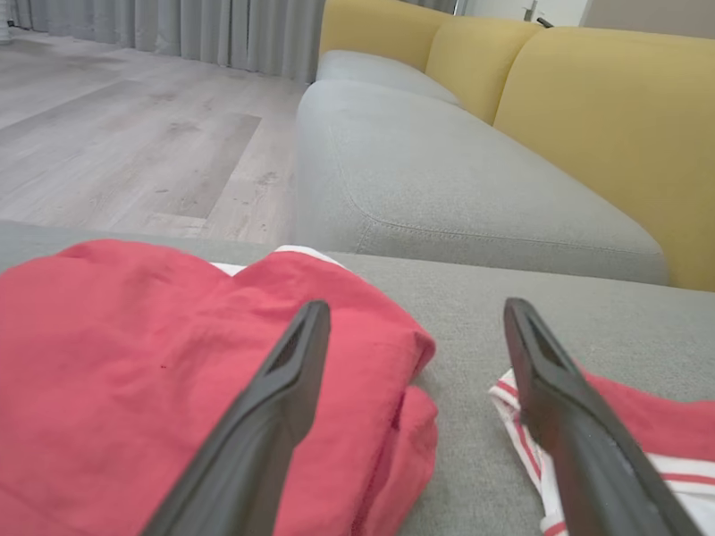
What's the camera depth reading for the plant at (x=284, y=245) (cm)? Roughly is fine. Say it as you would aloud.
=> no plant in view
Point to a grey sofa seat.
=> (x=450, y=196)
